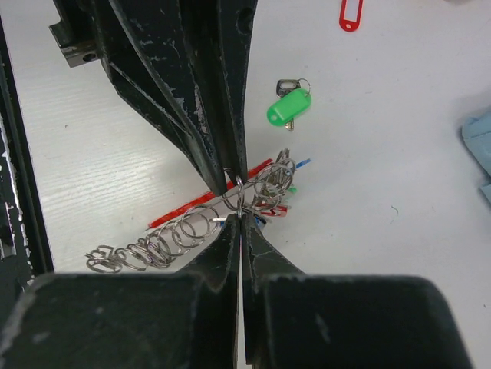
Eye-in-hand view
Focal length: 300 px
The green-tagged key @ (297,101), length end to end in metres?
About 0.049 m.

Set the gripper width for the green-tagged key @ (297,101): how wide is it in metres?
About 0.022 m across.

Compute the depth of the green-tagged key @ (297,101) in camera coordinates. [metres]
Roughly 0.285 m.

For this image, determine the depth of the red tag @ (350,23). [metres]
Around 0.318 m.

